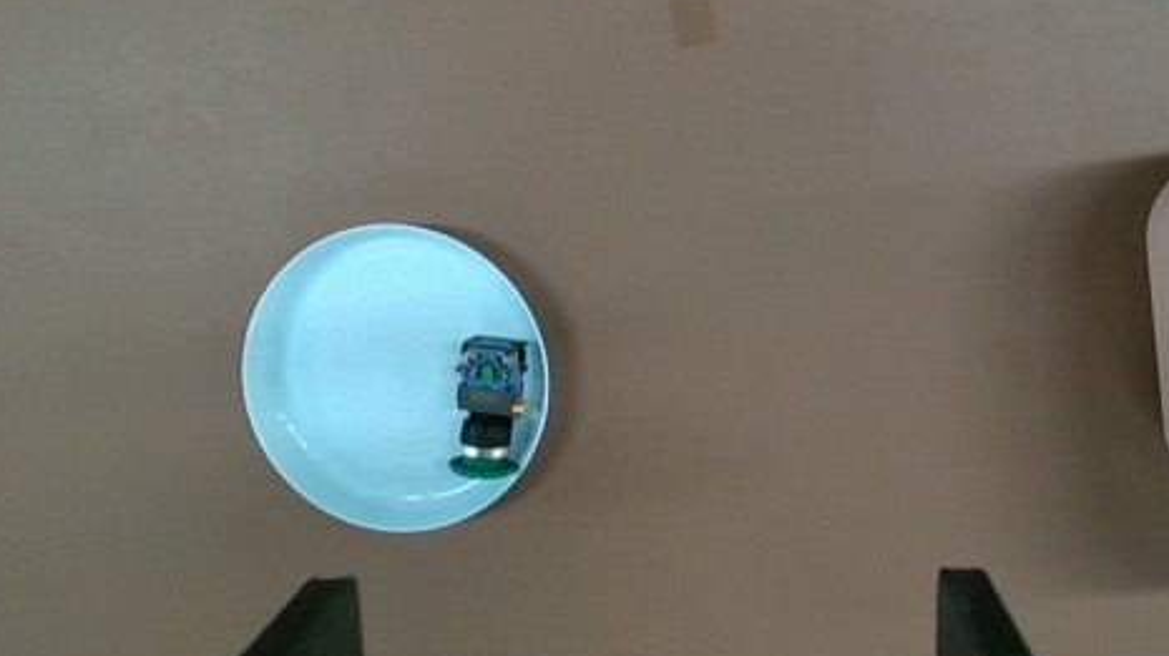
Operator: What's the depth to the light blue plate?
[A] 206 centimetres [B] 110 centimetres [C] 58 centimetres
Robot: C
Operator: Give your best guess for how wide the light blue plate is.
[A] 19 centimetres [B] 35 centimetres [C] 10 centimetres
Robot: A
